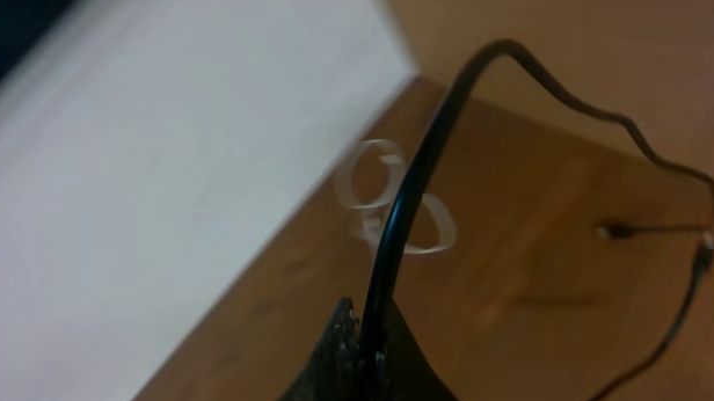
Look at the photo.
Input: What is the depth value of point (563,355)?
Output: 0.387 m or so.
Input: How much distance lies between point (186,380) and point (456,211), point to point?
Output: ~0.487 m
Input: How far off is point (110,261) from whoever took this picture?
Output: It's about 0.487 m away.
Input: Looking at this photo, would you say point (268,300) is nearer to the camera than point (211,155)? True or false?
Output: False.
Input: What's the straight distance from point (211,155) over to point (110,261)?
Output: Close to 0.189 m.
